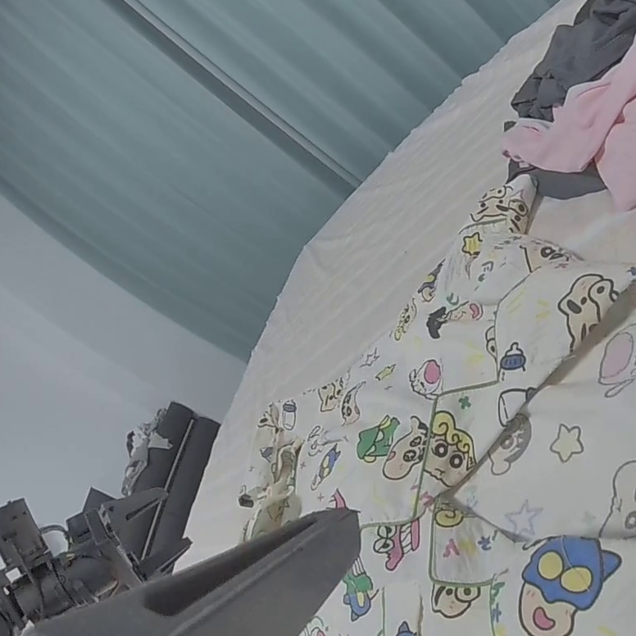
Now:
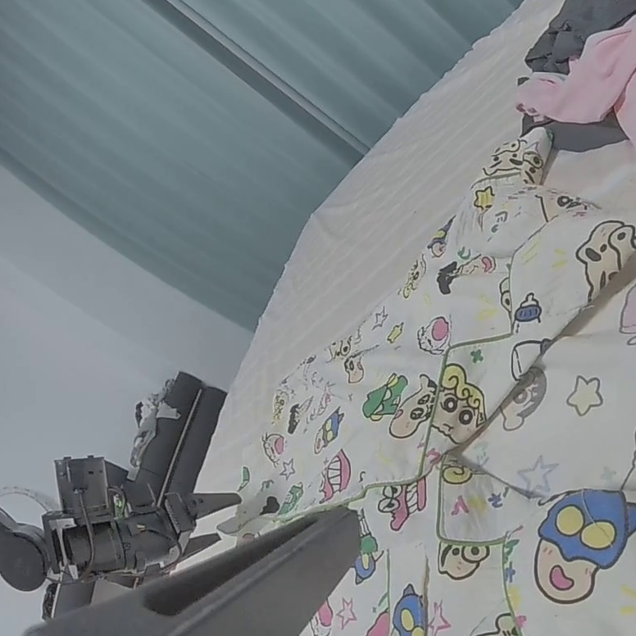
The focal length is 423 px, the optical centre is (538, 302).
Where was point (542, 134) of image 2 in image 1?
[526, 181]
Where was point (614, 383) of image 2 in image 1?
[593, 432]
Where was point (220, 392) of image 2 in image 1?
[213, 424]
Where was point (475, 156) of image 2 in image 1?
[464, 198]
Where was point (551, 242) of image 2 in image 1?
[534, 293]
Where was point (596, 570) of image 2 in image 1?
[575, 611]
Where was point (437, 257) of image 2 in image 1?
[426, 302]
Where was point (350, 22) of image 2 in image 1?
[342, 56]
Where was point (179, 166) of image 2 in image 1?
[173, 197]
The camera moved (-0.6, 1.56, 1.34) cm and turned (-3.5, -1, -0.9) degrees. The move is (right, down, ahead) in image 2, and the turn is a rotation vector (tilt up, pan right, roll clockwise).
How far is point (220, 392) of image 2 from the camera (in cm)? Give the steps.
In image 1: (213, 424)
Lens distortion: too large to triangulate
Depth ≈ 209.4 cm
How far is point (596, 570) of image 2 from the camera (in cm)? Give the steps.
In image 1: (575, 611)
Lens distortion: too large to triangulate
Depth ≈ 13.8 cm
